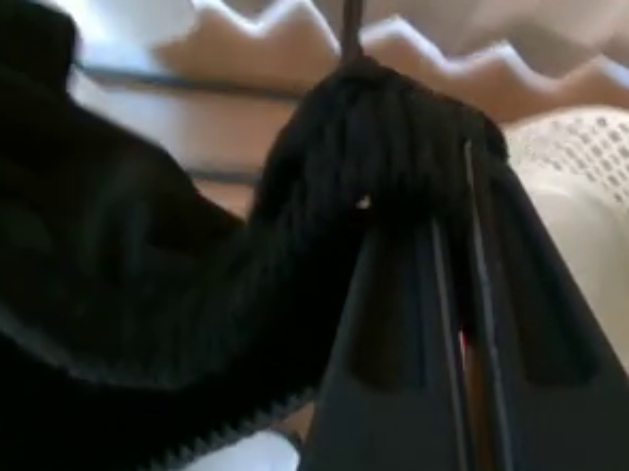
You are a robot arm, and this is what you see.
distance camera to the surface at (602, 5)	98.9 centimeters
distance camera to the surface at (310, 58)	132.5 centimeters
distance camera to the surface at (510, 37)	122.8 centimeters
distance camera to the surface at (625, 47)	115.9 centimeters
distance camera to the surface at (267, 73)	131.9 centimeters
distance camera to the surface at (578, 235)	124.1 centimeters
